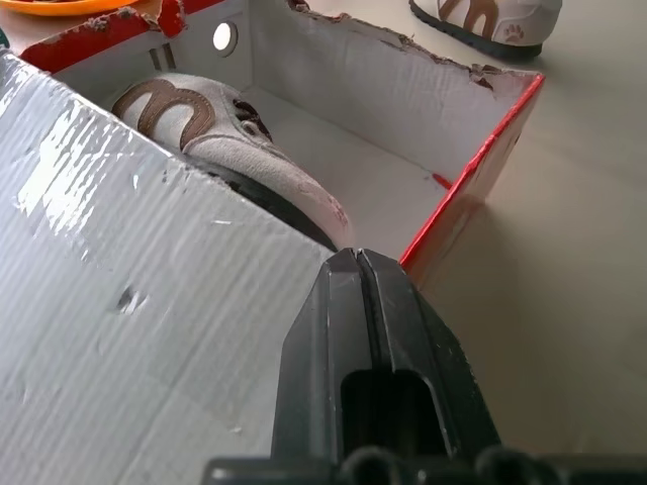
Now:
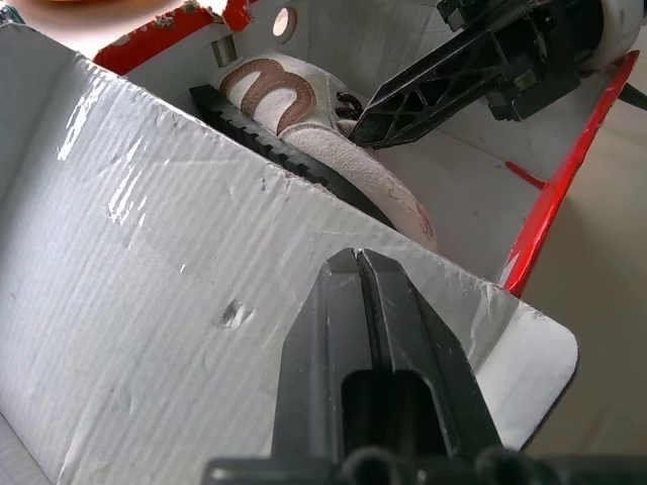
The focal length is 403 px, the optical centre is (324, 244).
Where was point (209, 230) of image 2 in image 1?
[112, 220]
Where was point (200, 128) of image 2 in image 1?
[112, 123]
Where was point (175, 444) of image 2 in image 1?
[64, 431]
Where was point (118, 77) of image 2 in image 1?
[40, 72]
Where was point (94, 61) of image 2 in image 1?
[20, 57]
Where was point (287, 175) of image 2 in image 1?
[187, 168]
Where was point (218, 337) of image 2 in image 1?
[113, 323]
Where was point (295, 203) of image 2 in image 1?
[192, 194]
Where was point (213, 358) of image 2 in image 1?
[107, 343]
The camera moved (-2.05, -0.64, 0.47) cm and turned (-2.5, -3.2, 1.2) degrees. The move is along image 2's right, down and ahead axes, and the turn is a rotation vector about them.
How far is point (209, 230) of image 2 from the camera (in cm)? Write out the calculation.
Same point in image 1: (112, 220)
Lens distortion: small
Corrected for the turn = (112, 220) rotated by (2.5, 3.2, -1.2) degrees = (139, 207)
Shift in x = 139 - 209 = -70 px
Pixels from centre = 139 - 324 = -185 px
Depth = (focal length * move right - pixels from centre * move ahead) / shift = (403 * (-2.05) - (-185) * 0.47) / (-70) = (-826.15 - (-86.95)) / (-70) = -739.2 / (-70) = 10.6 cm
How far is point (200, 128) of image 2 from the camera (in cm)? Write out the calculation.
Same point in image 1: (112, 123)
Lens distortion: small
Corrected for the turn = (112, 123) rotated by (2.5, 3.2, -1.2) degrees = (135, 111)
Shift in x = 135 - 200 = -65 px
Pixels from centre = 135 - 324 = -189 px
Depth = (focal length * move right - pixels from centre * move ahead) / shift = (403 * (-2.05) - (-189) * 0.47) / (-65) = (-826.15 - (-88.83)) / (-65) = -737.32 / (-65) = 11.3 cm
